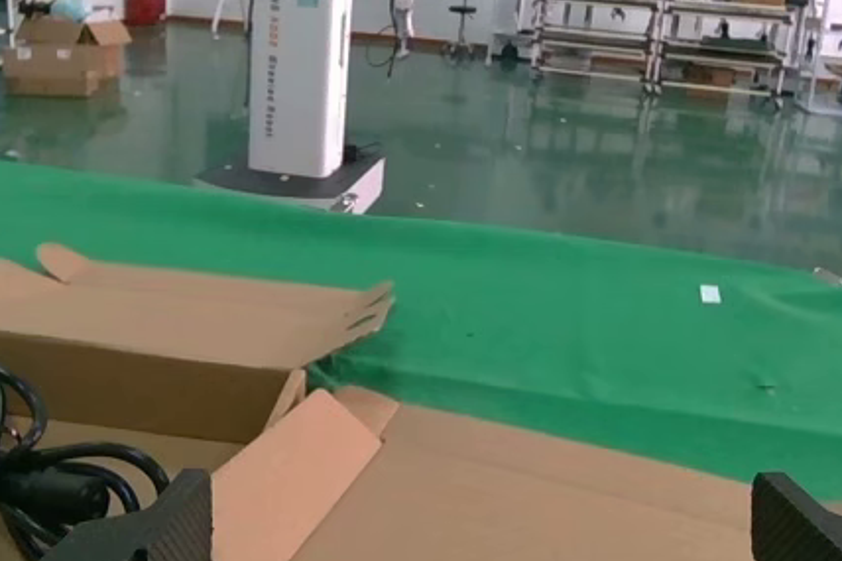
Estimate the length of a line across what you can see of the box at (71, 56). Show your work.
Physical span: about 70.3 cm
Edges: (4, 56), (120, 56)
Span in pixels = 120 - 4 = 116 px
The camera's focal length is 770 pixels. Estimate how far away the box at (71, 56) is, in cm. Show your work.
Distance = focal length * physical span / span in pixels = 770 * 70.3 / 116 = 466.6 cm
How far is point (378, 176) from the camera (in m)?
2.939
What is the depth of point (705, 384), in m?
0.547
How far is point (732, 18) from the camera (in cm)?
587.7
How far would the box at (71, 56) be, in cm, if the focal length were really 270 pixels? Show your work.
Distance = focal length * physical span / span in pixels = 270 * 70.3 / 116 = 163.6 cm
